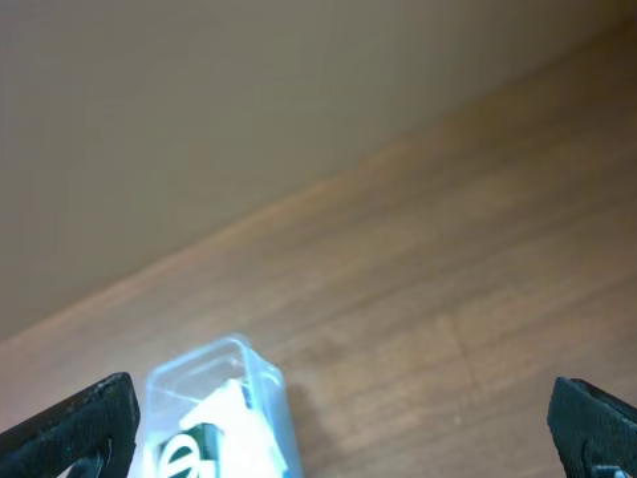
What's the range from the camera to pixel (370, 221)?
24.3 in
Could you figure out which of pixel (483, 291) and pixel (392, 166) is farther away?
pixel (392, 166)
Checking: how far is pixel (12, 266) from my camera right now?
25.8 in
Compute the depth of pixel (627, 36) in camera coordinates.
23.5 in
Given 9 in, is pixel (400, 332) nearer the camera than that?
no
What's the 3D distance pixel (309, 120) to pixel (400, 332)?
11.9 in
